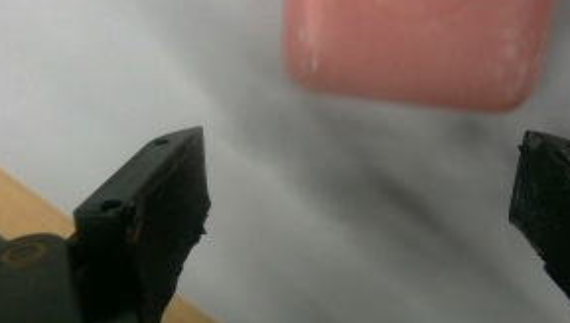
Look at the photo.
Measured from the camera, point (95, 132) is 14 cm away.
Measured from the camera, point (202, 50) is 12 cm away.
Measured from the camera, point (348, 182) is 13 cm away.
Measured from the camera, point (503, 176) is 12 cm away.
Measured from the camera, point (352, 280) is 14 cm away.
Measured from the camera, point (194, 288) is 16 cm away.
